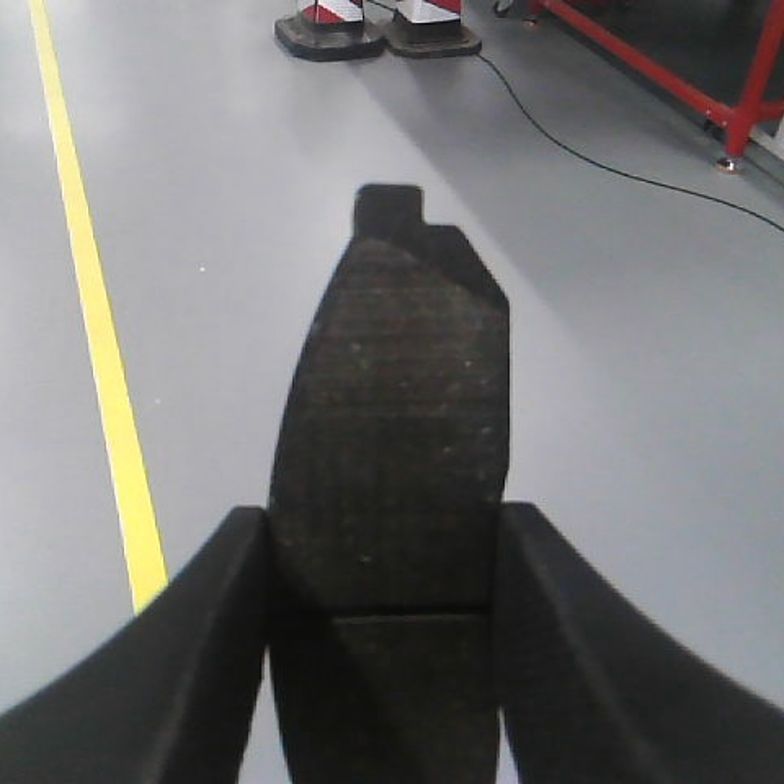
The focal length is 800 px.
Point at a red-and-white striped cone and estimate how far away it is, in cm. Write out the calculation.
Location: (329, 28)
Edges: (275, 30), (378, 30)
Apparent span = 378 - 275 = 103 px
Actual span ≈ 38.4 cm
Depth = focal length * actual span / apparent span = 800 * 38.4 / 103 = 298.3 cm
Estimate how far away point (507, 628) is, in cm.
10.7
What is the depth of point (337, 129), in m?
2.522
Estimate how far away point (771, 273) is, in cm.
205.5
